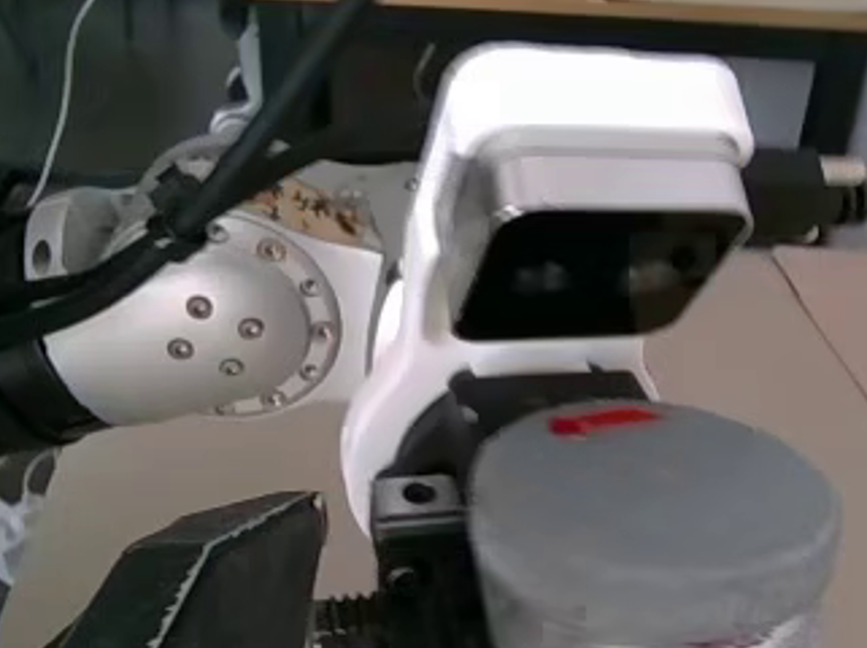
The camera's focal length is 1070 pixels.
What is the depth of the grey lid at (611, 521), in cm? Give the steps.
Physical span ≈ 4.1 cm
Edge pixels: (471, 521), (838, 521)
Span in pixels = 838 − 471 = 367 px
Depth = focal length × physical span / span in pixels = 1070 × 4.1 / 367 = 12.0 cm
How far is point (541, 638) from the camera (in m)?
0.112
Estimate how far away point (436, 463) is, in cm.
18.3
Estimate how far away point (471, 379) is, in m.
0.181
